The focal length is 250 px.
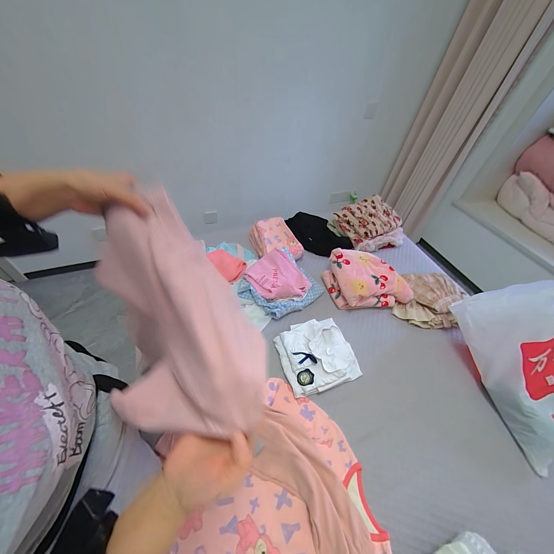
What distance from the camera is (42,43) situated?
0.751 meters

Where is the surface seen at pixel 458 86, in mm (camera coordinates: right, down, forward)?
(1198, -1259, 1631)

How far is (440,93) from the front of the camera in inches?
68.72

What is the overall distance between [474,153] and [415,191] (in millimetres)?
448

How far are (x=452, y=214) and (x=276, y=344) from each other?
176.2 centimetres

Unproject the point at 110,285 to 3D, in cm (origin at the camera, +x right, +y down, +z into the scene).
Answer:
(-27.5, 1.4, 40.8)

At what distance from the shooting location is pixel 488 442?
76.4cm

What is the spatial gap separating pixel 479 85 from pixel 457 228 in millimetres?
893

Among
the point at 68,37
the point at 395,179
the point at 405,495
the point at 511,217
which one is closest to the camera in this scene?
the point at 405,495

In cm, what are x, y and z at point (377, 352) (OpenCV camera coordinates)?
(38.9, 29.1, 95.3)

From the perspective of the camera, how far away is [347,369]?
0.835 metres

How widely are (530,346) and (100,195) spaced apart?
1.107 metres

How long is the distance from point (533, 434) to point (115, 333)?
6.098ft

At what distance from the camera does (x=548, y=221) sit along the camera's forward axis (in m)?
1.540

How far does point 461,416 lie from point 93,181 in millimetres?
1143

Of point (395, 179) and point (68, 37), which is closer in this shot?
point (68, 37)

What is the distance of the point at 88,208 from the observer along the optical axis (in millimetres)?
367

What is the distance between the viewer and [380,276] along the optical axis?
1029 millimetres

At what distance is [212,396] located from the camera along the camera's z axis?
0.860ft

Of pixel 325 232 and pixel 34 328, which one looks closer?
pixel 34 328

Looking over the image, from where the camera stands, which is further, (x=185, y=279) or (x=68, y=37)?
(x=68, y=37)

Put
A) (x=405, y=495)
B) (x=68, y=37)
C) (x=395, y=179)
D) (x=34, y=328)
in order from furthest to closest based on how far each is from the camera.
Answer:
(x=395, y=179), (x=68, y=37), (x=405, y=495), (x=34, y=328)

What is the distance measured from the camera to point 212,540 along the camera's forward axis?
576mm
